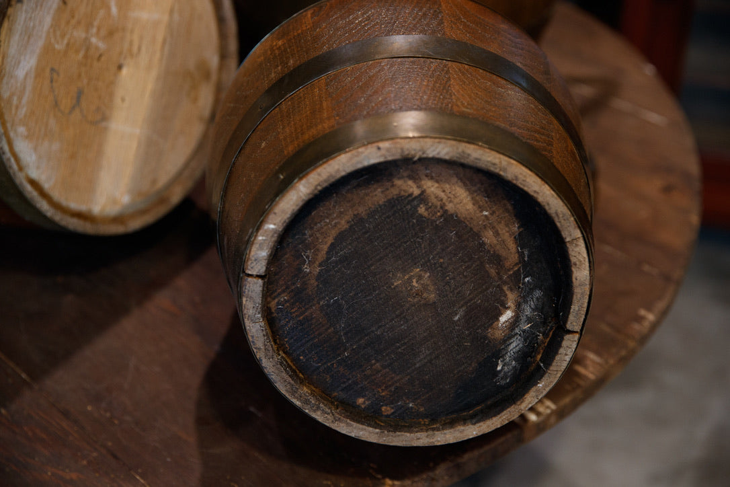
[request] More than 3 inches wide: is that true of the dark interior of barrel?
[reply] yes
